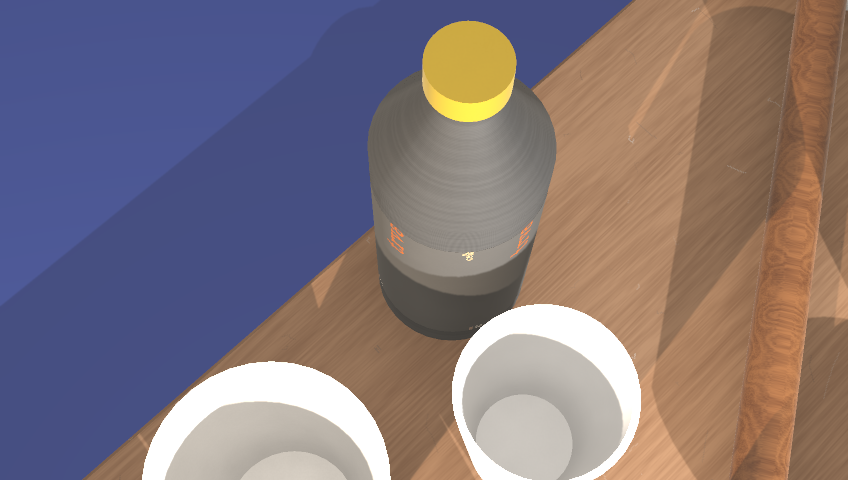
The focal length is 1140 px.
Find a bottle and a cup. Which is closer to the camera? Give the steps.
Bottle: at (458, 183), depth ≈ 39.5 cm
Cup: at (545, 396), depth ≈ 52.3 cm
Compare the depths: 39.5 < 52.3
Closer to the camera: bottle
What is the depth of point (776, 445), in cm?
49.8
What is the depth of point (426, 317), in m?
0.513
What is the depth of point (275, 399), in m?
0.460
